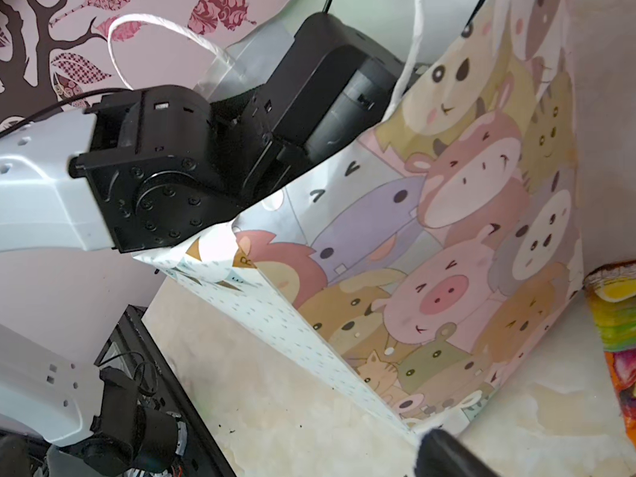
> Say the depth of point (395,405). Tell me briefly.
Measured from the camera, point (395,405) is 25 centimetres away.
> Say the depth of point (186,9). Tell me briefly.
Measured from the camera, point (186,9) is 66 centimetres away.
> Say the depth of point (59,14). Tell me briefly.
Measured from the camera, point (59,14) is 53 centimetres away.
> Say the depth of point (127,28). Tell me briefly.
Measured from the camera, point (127,28) is 60 centimetres away.
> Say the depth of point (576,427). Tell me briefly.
Measured from the camera, point (576,427) is 31 centimetres away.
